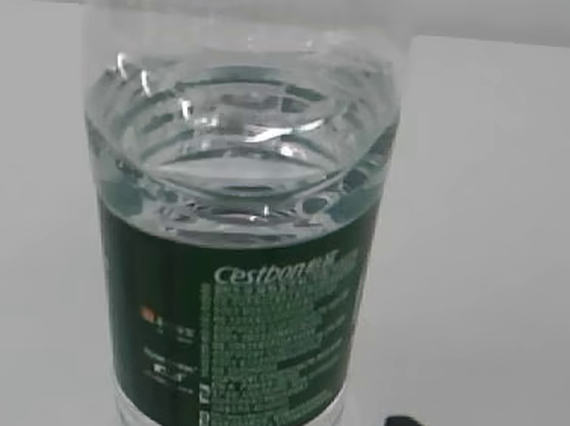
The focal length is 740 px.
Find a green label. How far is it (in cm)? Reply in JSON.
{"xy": [230, 339], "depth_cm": 14.6}
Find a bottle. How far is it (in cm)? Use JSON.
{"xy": [247, 144], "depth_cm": 12.9}
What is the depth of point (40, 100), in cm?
35.1
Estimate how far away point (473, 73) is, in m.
0.362
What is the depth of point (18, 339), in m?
0.230
